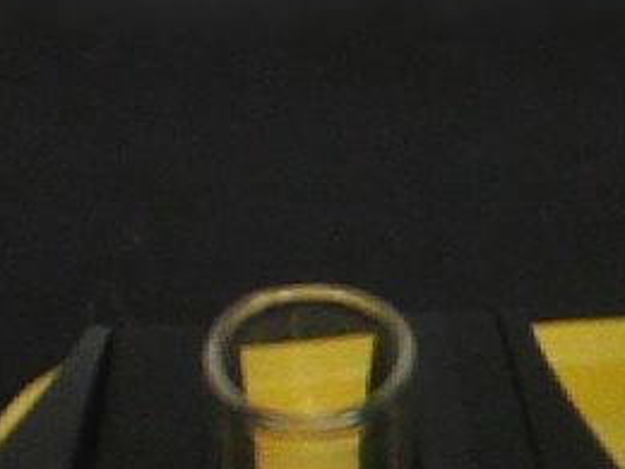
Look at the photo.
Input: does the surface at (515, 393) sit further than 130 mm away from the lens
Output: Nope
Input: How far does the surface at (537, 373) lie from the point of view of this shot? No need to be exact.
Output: 102 mm
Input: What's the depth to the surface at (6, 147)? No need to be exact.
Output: 447 mm
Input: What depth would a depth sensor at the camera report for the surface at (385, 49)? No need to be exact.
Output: 498 mm
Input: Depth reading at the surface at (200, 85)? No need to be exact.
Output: 475 mm
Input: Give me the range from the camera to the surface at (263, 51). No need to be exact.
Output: 489 mm
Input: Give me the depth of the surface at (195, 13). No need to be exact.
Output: 497 mm
